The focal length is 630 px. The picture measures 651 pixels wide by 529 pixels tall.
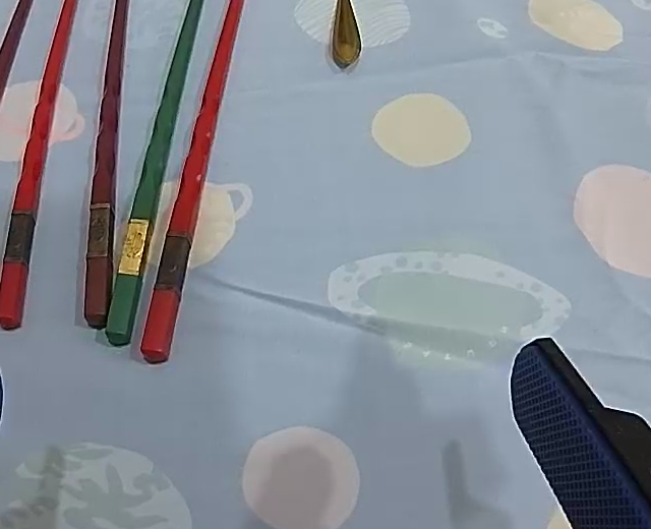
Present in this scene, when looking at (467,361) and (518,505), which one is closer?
(518,505)

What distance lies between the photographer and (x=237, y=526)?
151 mm

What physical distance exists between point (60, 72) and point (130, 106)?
3.7 cm

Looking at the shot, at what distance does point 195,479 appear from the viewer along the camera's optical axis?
0.157 meters

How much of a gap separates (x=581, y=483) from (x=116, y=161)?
17.5 centimetres

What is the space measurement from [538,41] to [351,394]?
0.174 metres

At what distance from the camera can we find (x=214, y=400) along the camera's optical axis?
16.9 cm

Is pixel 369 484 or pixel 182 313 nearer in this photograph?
pixel 369 484

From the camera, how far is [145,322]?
0.174 meters

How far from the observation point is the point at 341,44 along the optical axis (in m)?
0.240

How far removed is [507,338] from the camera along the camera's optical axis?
0.599 feet

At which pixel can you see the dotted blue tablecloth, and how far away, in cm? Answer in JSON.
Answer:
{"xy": [460, 207], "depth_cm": 20.5}

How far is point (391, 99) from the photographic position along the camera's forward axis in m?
0.228

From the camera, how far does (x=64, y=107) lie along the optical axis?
0.219 meters

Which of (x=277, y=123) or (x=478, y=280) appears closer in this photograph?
(x=478, y=280)

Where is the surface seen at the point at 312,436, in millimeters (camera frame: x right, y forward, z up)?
(-3, 165, -46)

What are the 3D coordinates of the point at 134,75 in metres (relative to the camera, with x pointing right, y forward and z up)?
(-0.074, 0.229, 0.073)

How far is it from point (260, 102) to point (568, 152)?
0.380 feet
